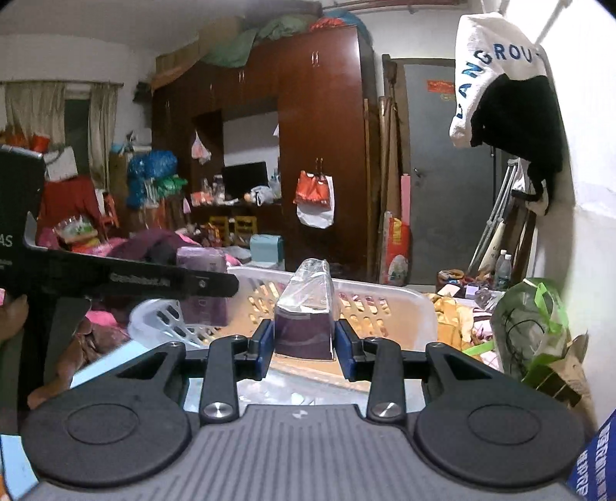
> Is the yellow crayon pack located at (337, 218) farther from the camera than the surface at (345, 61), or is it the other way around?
Not in this picture.
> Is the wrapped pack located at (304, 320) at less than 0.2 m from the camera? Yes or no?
Yes.
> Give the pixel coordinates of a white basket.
(385, 305)
